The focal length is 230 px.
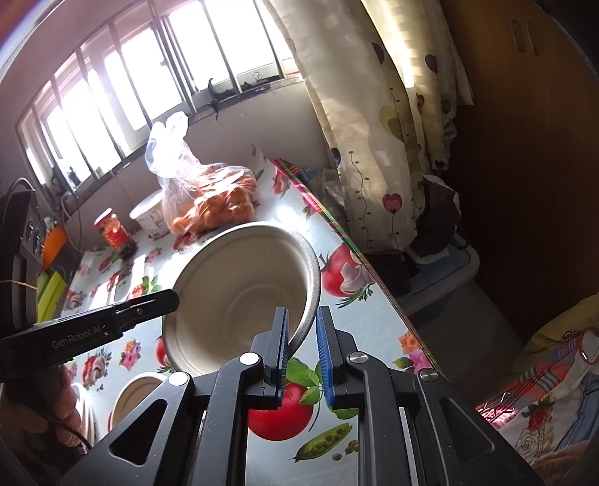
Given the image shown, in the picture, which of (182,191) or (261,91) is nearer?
(182,191)

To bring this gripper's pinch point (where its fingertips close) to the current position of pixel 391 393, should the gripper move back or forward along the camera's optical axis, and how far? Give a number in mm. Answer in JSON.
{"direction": "back", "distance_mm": 72}

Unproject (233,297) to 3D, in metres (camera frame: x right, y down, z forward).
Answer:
(-0.057, 0.038, 0.189)

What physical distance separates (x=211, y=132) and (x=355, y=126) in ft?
1.377

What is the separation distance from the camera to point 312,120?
2.004ft

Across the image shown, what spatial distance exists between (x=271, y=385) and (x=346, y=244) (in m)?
0.218

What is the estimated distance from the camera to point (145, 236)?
55.0 centimetres

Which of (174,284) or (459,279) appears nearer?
(174,284)

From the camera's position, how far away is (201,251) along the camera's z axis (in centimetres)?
18.4

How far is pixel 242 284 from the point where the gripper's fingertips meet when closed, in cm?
8.0

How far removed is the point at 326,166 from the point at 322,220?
0.470 m

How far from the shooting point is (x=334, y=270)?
26.7cm

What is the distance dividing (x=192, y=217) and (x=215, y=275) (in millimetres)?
286

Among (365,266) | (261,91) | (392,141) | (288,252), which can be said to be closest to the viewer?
(288,252)

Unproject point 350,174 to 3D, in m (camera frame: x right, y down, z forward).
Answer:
(0.105, -0.161, 0.441)

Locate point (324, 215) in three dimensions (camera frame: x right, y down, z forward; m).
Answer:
(0.036, -0.055, 0.325)

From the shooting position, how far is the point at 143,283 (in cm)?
37.9

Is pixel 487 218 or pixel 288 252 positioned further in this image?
pixel 487 218

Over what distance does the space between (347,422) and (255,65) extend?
834 millimetres

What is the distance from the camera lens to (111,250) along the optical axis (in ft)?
1.938

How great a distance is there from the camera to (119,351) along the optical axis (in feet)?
0.875

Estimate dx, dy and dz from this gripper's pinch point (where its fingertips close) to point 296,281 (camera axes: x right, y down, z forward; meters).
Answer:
(-0.003, -0.016, 0.035)

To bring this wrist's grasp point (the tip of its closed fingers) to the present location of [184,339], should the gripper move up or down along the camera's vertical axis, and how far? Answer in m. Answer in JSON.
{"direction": "down", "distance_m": 0.028}

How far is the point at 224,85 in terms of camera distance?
0.540m

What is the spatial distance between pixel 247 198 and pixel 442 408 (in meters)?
0.409

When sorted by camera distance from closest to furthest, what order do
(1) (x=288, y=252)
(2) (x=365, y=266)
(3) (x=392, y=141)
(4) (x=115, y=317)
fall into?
(4) (x=115, y=317) → (1) (x=288, y=252) → (2) (x=365, y=266) → (3) (x=392, y=141)

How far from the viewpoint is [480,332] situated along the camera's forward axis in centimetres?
69.0
